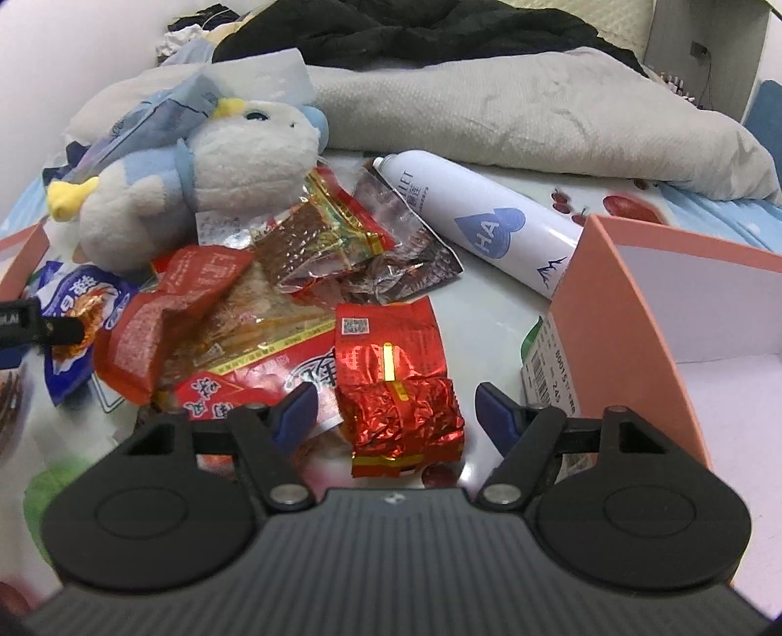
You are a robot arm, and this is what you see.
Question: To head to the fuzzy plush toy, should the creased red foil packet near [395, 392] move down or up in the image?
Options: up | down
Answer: up

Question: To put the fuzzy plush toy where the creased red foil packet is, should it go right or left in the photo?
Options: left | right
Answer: right

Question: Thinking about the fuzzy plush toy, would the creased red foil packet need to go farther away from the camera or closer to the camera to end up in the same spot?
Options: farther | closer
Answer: farther

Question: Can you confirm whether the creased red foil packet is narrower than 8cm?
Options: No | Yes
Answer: Yes

